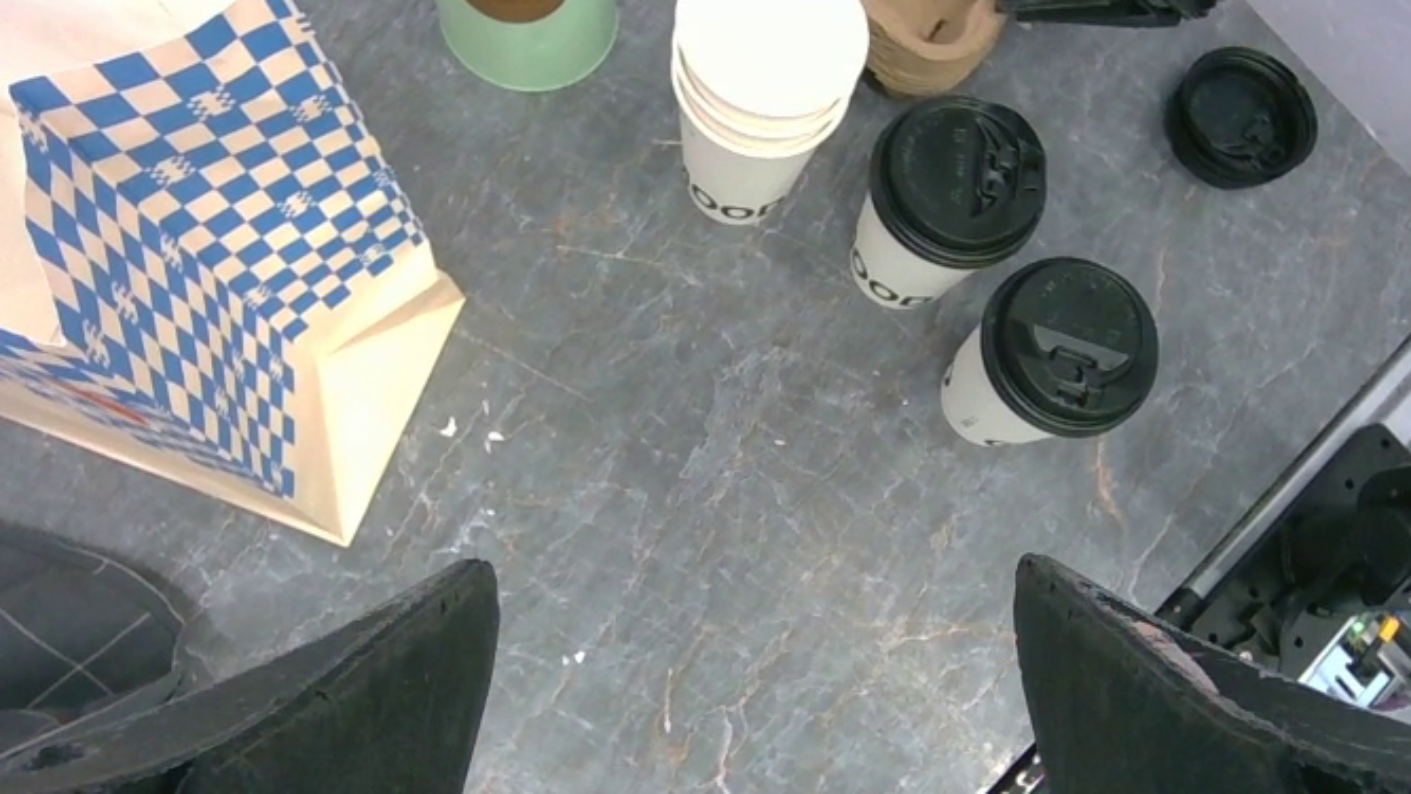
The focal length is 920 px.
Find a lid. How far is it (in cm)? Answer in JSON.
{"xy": [957, 185], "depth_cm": 44.2}
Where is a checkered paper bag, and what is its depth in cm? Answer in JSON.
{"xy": [147, 274], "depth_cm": 28.3}
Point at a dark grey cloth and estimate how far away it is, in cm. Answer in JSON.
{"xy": [17, 634], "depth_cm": 41.7}
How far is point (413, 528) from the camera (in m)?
0.490
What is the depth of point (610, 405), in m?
0.517
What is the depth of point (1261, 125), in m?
0.593
